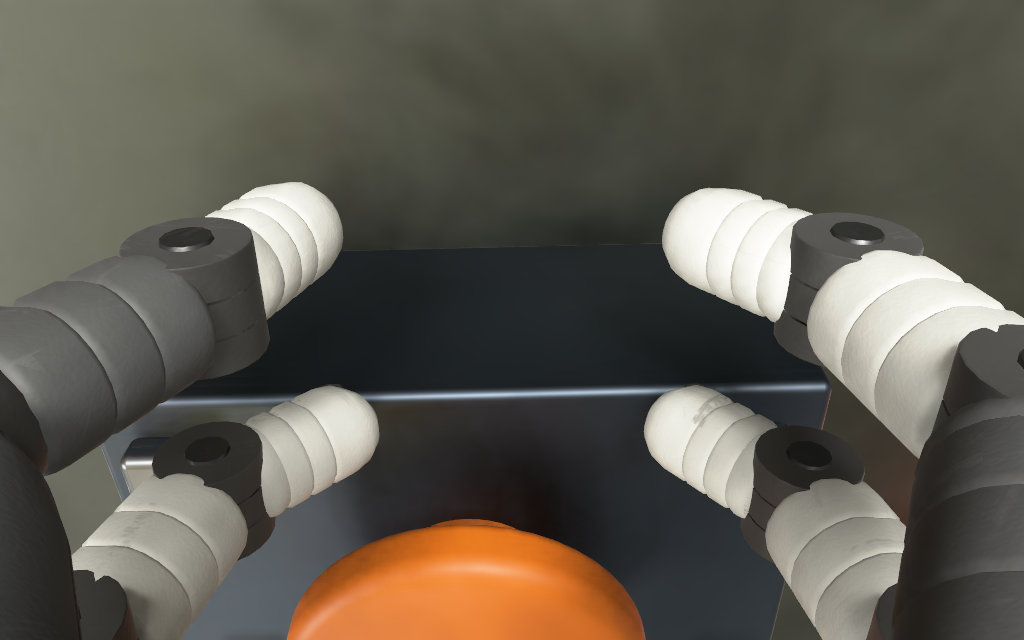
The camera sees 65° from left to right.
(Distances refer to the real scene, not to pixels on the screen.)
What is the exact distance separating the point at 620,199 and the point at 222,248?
0.372 ft

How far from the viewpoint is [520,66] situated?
176mm

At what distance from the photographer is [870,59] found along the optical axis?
176 mm

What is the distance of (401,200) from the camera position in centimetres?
19.2

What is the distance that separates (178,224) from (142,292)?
18 millimetres

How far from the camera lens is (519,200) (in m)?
0.193

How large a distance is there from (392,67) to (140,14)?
0.174ft

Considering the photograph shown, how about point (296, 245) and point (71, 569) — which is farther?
point (296, 245)

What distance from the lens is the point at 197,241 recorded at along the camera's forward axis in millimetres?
101

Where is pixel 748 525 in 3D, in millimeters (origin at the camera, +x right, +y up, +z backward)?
(38, -33, -128)

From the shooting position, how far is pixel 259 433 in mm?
129

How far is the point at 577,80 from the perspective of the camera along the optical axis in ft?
0.583

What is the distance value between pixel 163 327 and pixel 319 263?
0.032 metres

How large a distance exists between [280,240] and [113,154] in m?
0.100

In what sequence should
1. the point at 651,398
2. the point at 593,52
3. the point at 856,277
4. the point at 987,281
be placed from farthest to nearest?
the point at 987,281
the point at 593,52
the point at 651,398
the point at 856,277

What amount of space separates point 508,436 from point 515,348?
18mm

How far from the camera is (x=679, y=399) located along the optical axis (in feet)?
0.452

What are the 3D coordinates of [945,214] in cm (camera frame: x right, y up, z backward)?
(10.6, 2.6, -19.6)

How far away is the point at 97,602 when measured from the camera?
98 millimetres

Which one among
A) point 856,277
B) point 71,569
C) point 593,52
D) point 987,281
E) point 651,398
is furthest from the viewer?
point 987,281

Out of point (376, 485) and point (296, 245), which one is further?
point (376, 485)

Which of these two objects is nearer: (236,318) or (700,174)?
(236,318)

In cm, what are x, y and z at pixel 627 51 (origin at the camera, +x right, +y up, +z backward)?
(2.5, 5.8, -17.4)
